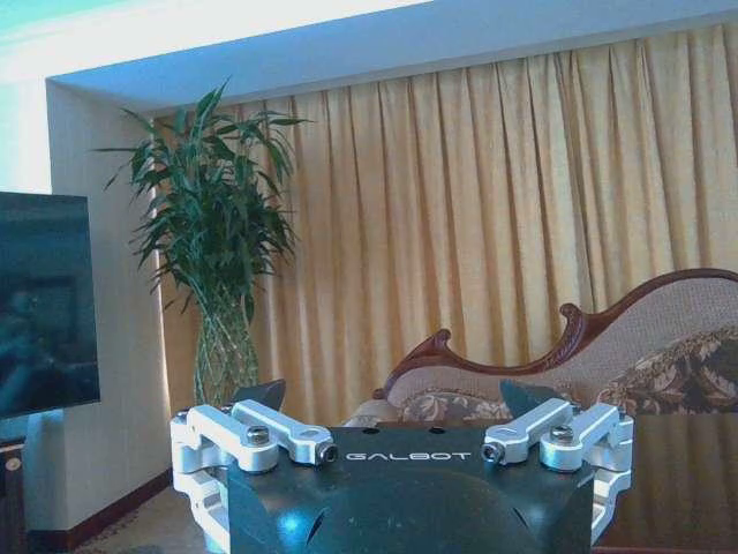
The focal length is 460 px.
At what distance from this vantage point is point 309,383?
271.3cm

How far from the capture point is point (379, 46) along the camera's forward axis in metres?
2.219

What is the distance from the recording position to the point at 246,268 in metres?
2.013

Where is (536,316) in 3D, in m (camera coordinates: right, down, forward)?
(0.908, 0.190, 2.489)

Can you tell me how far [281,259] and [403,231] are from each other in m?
0.763

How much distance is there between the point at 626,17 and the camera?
2.147 meters

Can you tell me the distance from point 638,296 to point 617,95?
1241 millimetres

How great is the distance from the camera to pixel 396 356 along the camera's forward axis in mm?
2666

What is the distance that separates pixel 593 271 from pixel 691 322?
0.691m

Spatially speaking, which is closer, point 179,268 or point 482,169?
point 179,268

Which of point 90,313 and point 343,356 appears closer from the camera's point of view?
point 90,313

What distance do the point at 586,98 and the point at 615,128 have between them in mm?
230

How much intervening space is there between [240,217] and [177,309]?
44.47 inches

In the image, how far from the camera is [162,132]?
109.18 inches

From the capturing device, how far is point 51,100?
222.5 centimetres

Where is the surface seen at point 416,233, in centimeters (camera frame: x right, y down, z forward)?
(26.4, -28.2, 264.5)

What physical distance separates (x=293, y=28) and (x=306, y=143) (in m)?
0.846

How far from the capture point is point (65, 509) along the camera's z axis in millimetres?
2132

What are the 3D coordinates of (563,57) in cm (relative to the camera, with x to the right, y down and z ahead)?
(107.4, -125.9, 252.3)

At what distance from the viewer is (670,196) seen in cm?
242.0
